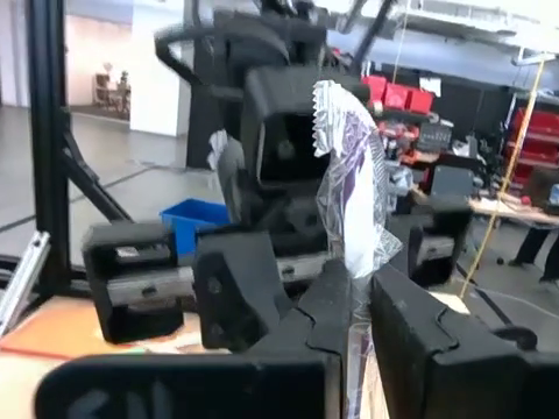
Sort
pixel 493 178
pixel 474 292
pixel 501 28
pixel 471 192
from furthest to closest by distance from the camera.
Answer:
pixel 501 28, pixel 474 292, pixel 493 178, pixel 471 192

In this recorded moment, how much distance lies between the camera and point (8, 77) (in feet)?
17.392

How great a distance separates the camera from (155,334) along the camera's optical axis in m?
0.183

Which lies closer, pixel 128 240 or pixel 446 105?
pixel 128 240

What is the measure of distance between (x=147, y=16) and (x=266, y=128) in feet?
18.209

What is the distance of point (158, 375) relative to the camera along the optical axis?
1.40 inches

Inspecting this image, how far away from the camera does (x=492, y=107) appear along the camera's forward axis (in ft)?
13.457

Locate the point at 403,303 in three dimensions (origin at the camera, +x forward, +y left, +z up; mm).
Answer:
(74, -25, -19)

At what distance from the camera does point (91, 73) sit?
5.133 m

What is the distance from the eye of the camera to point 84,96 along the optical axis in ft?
16.919

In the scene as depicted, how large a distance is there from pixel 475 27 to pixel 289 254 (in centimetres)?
501.3

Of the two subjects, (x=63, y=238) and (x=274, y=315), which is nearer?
(x=274, y=315)

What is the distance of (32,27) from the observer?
0.519 m

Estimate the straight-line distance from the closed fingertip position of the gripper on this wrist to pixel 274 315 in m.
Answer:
0.047

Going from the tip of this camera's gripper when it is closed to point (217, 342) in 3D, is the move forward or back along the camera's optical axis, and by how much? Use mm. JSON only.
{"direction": "forward", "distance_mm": 53}

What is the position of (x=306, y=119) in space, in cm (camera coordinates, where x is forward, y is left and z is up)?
(16.0, -1.2, 3.8)

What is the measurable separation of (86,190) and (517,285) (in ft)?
10.806

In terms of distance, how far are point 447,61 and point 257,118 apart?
4.919 m

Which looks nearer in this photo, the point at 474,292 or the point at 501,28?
the point at 474,292

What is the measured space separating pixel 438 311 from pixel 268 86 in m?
0.127

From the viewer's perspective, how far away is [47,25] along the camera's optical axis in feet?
1.708

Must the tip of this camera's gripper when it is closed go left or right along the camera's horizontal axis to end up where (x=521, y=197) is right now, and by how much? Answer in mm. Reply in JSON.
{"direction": "right", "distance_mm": 1600}

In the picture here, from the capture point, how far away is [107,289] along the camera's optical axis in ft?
0.534

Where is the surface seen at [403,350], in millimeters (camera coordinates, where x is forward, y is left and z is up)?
(68, -23, -26)

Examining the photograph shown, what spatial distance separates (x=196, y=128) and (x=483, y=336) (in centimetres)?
455.2

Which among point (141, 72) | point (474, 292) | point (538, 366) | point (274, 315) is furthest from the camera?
point (141, 72)

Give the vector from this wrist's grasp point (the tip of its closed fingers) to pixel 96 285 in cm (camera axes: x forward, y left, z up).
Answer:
(5.3, 9.6, -1.2)
